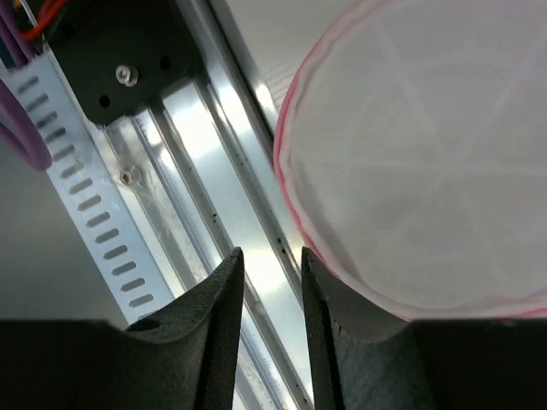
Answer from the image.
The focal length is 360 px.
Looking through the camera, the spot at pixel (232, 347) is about 107 mm away.
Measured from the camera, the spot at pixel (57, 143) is 207 mm away.
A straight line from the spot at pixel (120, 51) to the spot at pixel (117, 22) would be 14 mm long.
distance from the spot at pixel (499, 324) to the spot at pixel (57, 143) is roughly 231 mm
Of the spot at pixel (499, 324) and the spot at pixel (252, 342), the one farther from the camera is the spot at pixel (252, 342).
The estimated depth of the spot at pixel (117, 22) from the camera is 176 mm.
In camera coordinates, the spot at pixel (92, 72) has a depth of 184 mm.
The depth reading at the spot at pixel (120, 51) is 179 mm.
